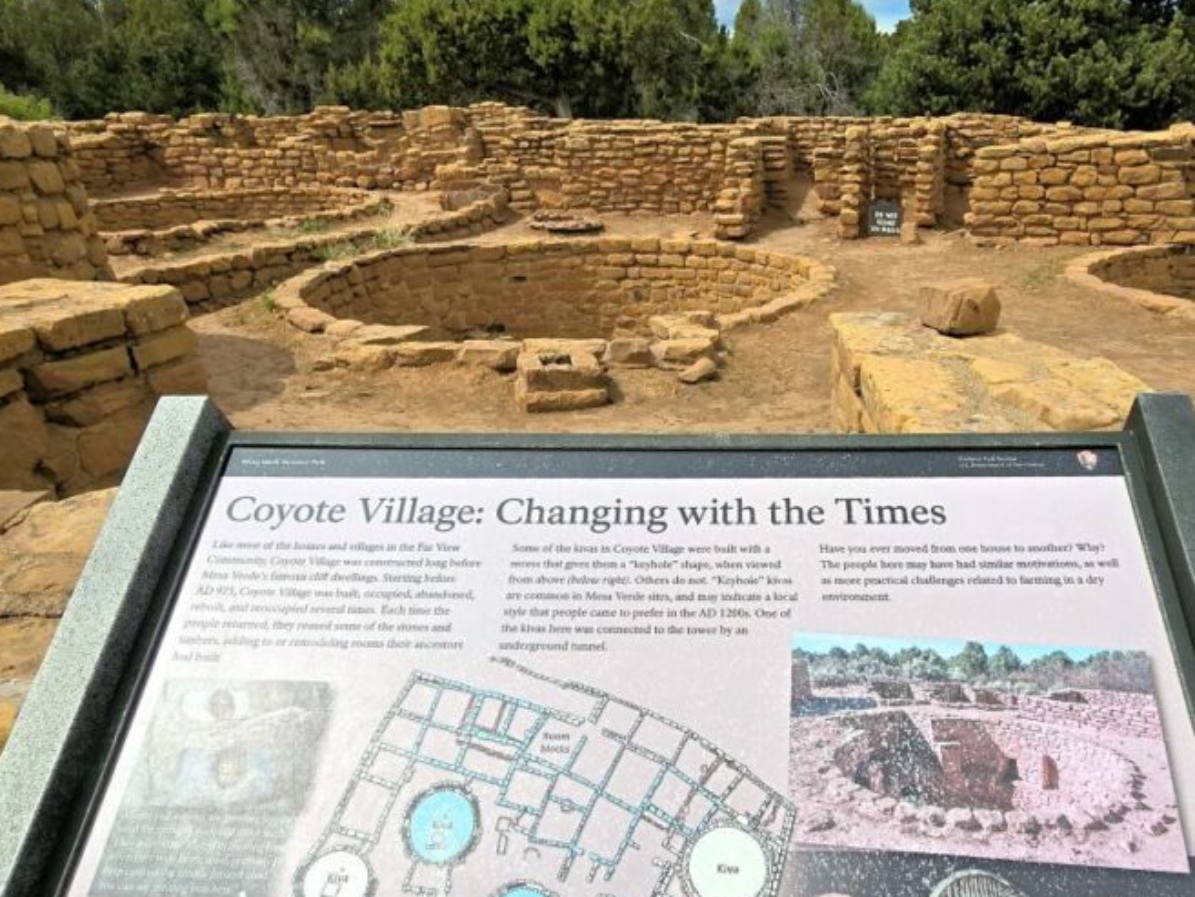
Longest visible extent of the photograph of stone ruins on sign?
1: 216 millimeters
2: 347 millimeters
Answer: 2
So how far away from us is the photograph of stone ruins on sign in this picture?
1: 2013 millimeters
2: 950 millimeters
Answer: 2
